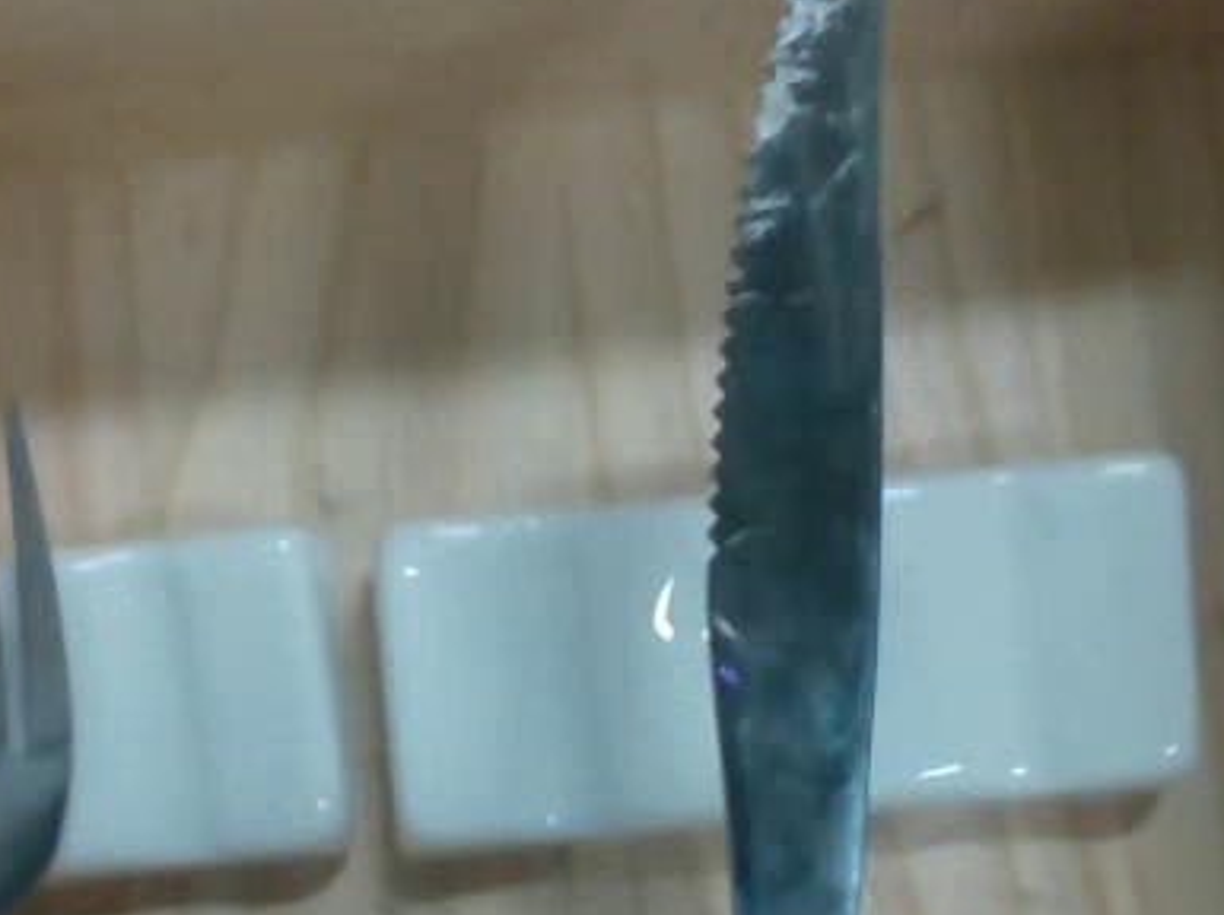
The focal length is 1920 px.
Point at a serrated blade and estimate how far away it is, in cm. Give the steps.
Location: (799, 408)
Opposite edges: (717, 544), (879, 547)
Size in pixels = √((879 - 717)² + (547 - 544)²) = 162 px
Actual size ≈ 1.4 cm
Distance = focal length × actual size / size in pixels = 1920 × 1.4 / 162 = 16.6 cm
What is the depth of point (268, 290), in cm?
28.3
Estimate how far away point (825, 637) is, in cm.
17.2
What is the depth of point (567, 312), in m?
0.281
